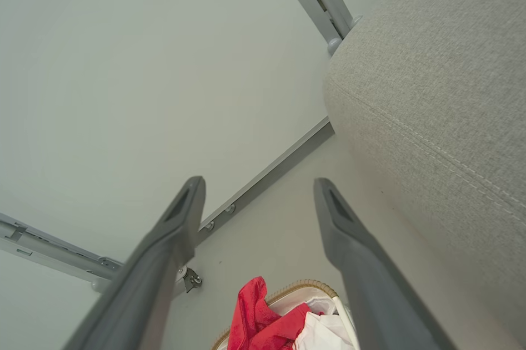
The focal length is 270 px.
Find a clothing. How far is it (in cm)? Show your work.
Position in the image: (263, 330)
Edge pixels: (233, 317), (298, 333)
Span in pixels = sqrt((298 - 233)**2 + (333 - 317)**2) = 67 px
Real span ~ 11.5 cm
Distance from the camera = focal length * real span / span in pixels = 270 * 11.5 / 67 = 46.3 cm
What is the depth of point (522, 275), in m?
0.164
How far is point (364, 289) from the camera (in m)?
0.065
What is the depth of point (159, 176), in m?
0.798
